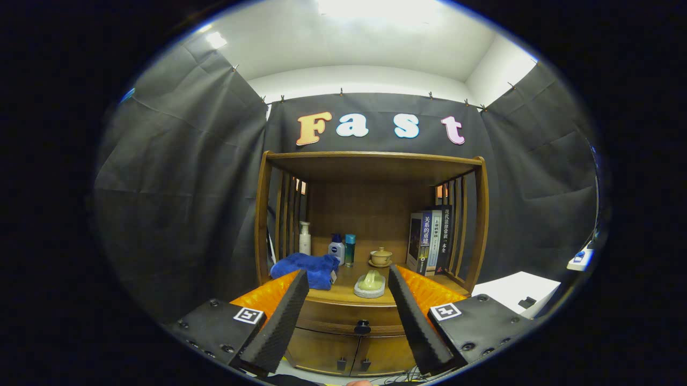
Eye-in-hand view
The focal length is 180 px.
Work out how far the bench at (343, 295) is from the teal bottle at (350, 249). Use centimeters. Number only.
26.0
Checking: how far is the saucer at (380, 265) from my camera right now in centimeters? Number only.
61.1
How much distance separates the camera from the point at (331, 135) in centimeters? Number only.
141.5
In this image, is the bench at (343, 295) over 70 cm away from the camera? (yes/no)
No
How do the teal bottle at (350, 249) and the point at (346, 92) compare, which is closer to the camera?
teal bottle at (350, 249)
